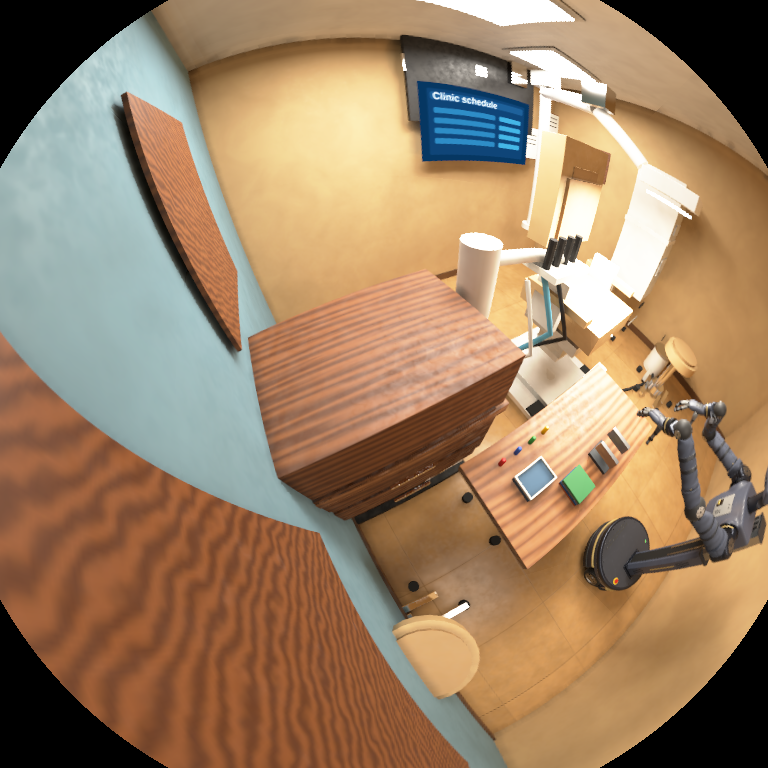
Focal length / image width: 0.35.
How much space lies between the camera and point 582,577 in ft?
3.713

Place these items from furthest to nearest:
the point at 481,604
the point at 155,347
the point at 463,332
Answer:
the point at 481,604 → the point at 463,332 → the point at 155,347

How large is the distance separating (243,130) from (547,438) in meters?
2.758

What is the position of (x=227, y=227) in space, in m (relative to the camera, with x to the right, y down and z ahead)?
(-1.027, -1.027, 1.319)

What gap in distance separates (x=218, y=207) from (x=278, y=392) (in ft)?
4.389

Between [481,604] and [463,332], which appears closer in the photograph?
[463,332]

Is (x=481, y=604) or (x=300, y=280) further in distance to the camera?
(x=300, y=280)

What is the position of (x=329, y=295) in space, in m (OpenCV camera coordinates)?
(-0.573, -0.931, 2.649)

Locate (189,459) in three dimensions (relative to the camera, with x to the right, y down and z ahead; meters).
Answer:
(-0.279, 0.108, 0.299)

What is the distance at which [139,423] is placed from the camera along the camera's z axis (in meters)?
0.217

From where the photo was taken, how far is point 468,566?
1364 millimetres

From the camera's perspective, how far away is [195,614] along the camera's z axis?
0.122 meters

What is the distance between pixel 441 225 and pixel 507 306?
1198mm

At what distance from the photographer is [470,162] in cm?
204.1

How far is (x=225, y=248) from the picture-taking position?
93.1 centimetres

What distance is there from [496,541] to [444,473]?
593 millimetres

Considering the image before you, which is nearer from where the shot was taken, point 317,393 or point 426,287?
point 317,393

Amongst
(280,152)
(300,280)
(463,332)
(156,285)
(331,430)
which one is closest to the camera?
(156,285)

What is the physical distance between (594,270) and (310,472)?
2325mm

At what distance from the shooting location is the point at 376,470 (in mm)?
931

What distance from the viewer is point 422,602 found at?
47.51 inches

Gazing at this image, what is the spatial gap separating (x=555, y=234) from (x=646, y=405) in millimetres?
2144

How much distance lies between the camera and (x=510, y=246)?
10.590ft
